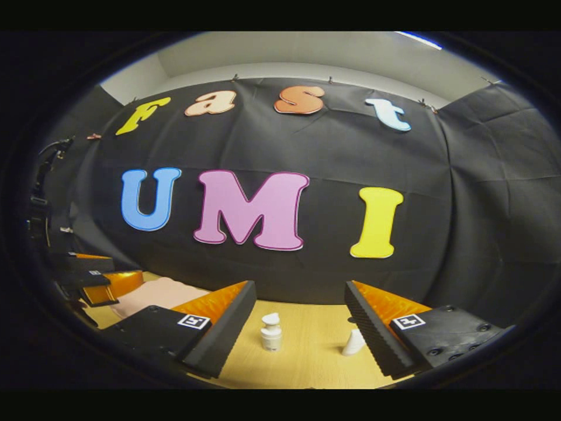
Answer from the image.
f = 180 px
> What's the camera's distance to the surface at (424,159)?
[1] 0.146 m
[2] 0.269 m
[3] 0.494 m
[3]
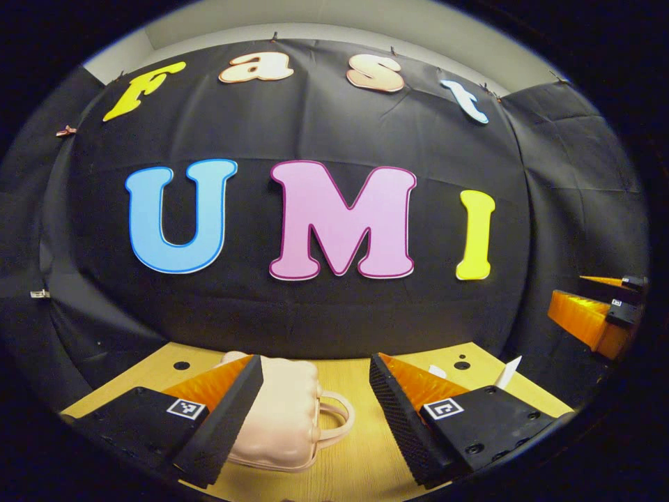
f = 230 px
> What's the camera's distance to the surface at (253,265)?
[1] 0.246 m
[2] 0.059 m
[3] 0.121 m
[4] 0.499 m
[4]
